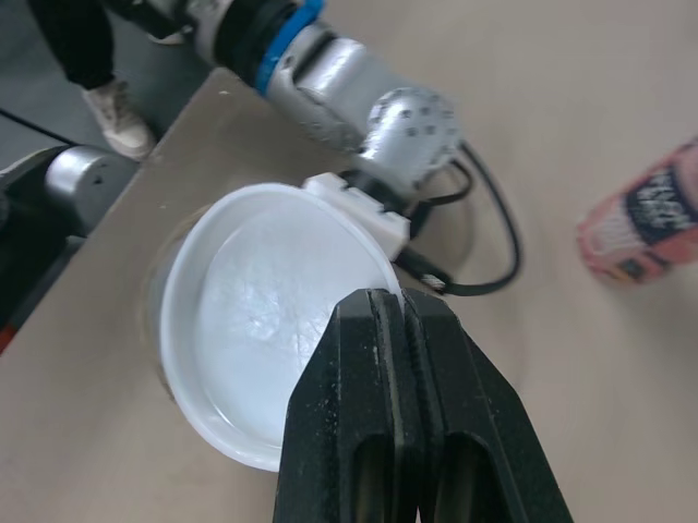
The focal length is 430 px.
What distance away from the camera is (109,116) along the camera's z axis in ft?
3.256

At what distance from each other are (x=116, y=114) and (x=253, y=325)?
1.080 meters

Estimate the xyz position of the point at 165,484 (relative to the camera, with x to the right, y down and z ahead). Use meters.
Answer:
(-0.096, 0.115, 0.219)

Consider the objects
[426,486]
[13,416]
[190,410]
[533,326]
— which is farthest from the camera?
[533,326]

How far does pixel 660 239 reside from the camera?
0.246m

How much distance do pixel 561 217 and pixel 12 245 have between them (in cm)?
42.7

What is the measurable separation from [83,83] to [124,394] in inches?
38.76

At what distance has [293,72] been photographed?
23.6cm

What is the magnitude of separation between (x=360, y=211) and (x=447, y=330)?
0.406 feet

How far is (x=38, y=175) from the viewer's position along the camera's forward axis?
37.5 centimetres

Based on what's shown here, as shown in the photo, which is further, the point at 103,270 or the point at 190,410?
the point at 103,270

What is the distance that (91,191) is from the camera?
0.378 m

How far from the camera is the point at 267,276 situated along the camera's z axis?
0.126m

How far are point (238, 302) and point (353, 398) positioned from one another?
76mm

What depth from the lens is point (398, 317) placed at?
0.077 m

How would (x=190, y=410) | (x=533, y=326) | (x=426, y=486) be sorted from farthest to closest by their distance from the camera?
(x=533, y=326), (x=190, y=410), (x=426, y=486)

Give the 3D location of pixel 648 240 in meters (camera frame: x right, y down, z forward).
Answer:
(0.179, -0.014, 0.253)

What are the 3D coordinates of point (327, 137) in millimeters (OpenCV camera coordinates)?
(-14, -75, 255)

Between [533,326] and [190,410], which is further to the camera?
[533,326]

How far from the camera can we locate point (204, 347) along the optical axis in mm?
127

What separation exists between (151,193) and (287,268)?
0.613ft

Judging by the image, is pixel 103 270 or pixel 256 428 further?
pixel 103 270

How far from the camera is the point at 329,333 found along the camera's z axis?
7.3 cm
